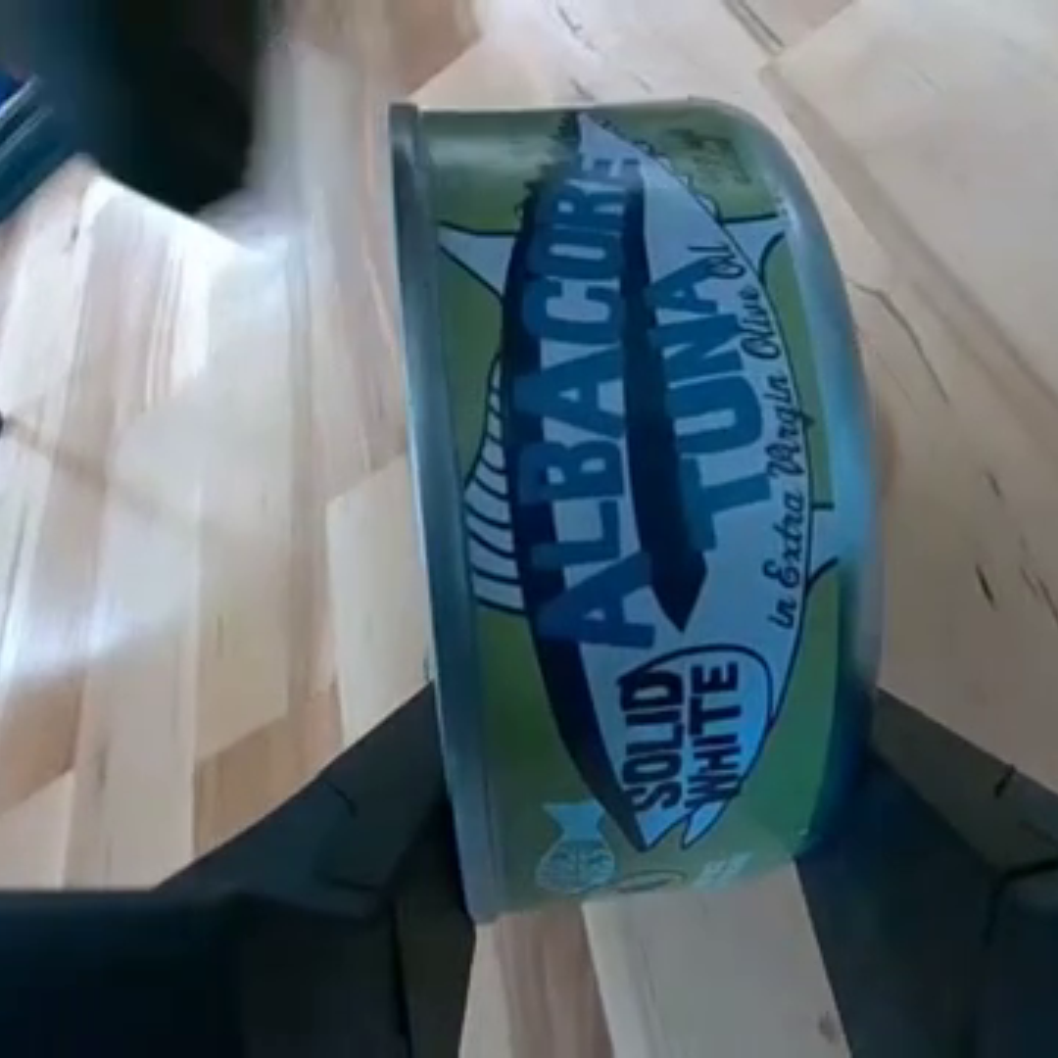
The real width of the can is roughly 3.3 centimeters.
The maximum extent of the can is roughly 6.5 centimeters.
